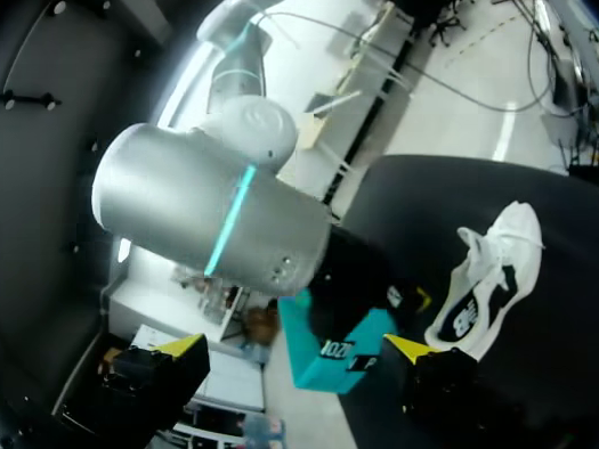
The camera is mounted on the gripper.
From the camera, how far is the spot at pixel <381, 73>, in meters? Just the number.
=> 2.606
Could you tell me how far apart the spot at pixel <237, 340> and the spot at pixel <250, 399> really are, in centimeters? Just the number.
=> 100.2
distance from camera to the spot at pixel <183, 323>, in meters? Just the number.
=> 3.003
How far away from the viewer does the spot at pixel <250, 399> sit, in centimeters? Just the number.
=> 239.2
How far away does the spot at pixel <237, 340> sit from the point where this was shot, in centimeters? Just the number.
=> 322.8
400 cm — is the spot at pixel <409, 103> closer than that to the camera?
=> Yep.
